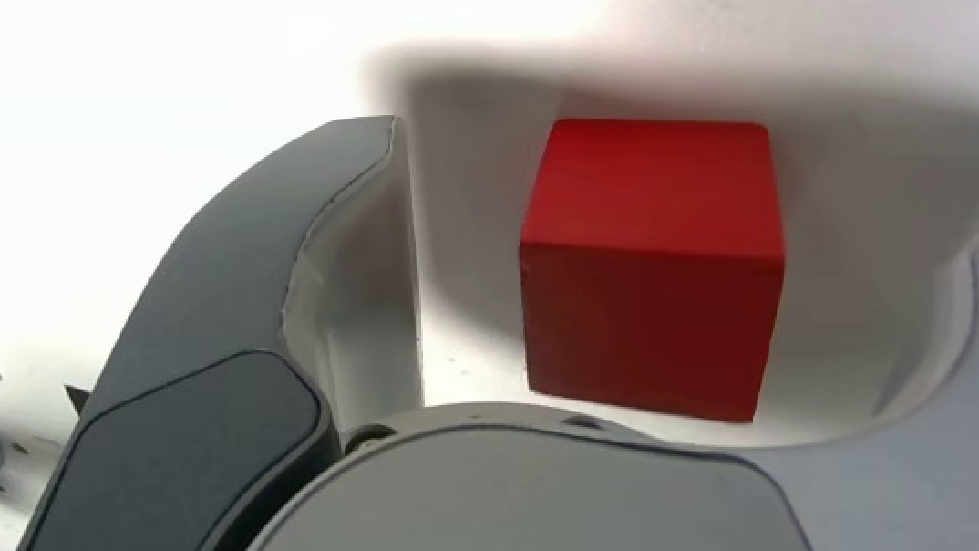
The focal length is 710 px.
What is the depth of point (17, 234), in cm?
23.7
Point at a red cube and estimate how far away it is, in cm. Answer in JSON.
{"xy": [651, 234], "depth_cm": 10.7}
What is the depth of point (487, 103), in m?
0.150
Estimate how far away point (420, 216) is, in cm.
17.6
